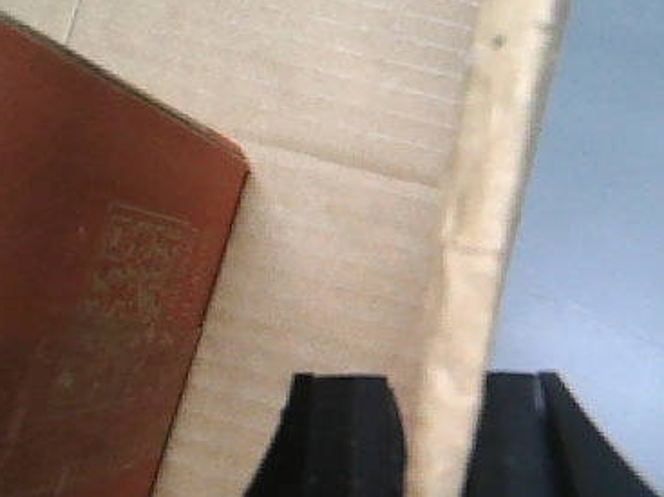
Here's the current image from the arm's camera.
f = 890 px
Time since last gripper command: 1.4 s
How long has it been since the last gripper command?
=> 1.4 s
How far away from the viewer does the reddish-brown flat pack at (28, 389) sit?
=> 22 cm
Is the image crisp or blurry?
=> Somewhat blurry
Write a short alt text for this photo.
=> A gripper's dark fingers on either side of a cardboard edge, beside a reddish-brown object.
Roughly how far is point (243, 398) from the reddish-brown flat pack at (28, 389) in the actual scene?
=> 7 cm
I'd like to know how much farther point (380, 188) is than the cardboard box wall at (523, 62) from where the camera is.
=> 16 cm
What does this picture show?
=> Two black gripper fingers straddle the edge of a piece of corrugated cardboard, with a reddish-brown flat-sided object on the left and a blue-grey surface on the right.
